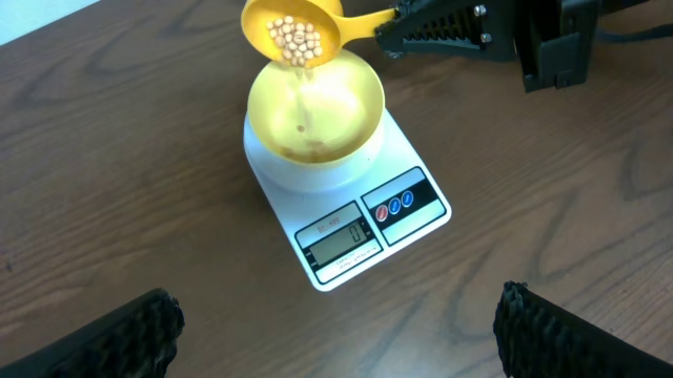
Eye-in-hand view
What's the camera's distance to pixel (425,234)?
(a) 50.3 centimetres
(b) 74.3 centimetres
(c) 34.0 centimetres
(c) 34.0 centimetres

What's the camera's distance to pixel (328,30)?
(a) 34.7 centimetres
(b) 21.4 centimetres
(b) 21.4 centimetres

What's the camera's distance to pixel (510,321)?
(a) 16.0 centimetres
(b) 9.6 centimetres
(b) 9.6 centimetres

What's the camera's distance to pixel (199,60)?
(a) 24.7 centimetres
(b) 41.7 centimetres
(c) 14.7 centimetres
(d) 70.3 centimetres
(b) 41.7 centimetres

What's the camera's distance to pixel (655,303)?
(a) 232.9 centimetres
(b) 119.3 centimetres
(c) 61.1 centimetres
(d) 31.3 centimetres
(d) 31.3 centimetres

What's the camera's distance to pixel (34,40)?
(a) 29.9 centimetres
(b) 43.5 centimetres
(b) 43.5 centimetres

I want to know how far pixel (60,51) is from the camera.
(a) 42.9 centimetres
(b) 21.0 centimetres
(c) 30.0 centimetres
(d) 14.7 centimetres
(a) 42.9 centimetres

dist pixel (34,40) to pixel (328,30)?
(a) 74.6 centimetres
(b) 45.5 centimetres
(b) 45.5 centimetres

